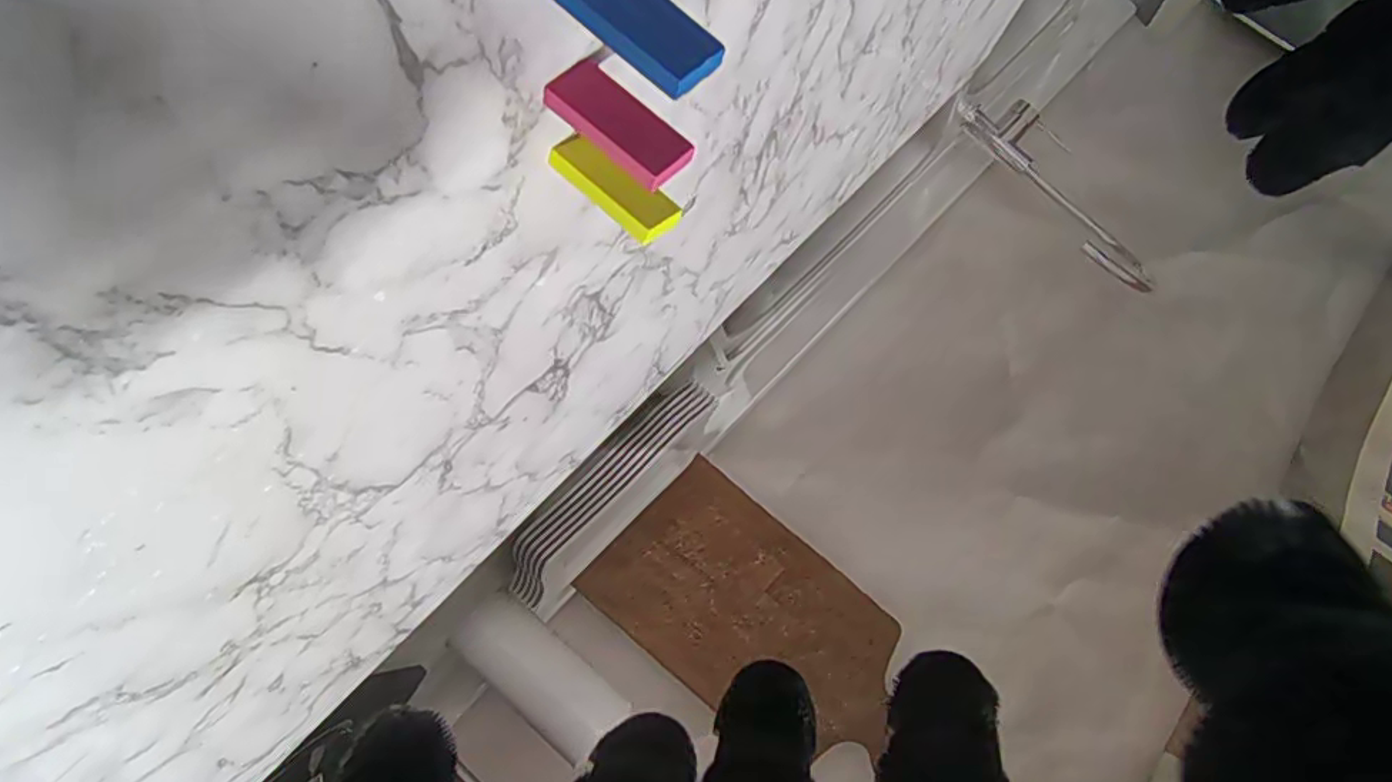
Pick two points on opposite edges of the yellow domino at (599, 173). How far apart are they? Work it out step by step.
Physical size ≈ 4.6 cm
Edge pixels: (562, 142), (667, 230)
Size in the image = √((667 − 562)² + (230 − 142)²) = 137 px
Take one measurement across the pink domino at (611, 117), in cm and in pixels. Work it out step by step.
Physical size ≈ 4.6 cm
Edge pixels: (561, 74), (674, 173)
Size in the image = √((674 − 561)² + (173 − 74)²) = 150 px
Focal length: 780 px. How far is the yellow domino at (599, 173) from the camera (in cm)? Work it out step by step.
Distance = focal length × physical size / size in the image = 780 × 4.6 / 137 = 26.2 cm
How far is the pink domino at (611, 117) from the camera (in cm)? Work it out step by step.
Distance = focal length × physical size / size in the image = 780 × 4.6 / 150 = 23.9 cm
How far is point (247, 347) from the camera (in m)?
0.202
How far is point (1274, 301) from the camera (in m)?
0.893
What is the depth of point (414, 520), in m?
0.405
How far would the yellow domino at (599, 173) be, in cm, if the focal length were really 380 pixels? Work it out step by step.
Distance = focal length × physical size / size in the image = 380 × 4.6 / 137 = 12.8 cm
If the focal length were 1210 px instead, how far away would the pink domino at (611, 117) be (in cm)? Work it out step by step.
Distance = focal length × physical size / size in the image = 1210 × 4.6 / 150 = 37.1 cm
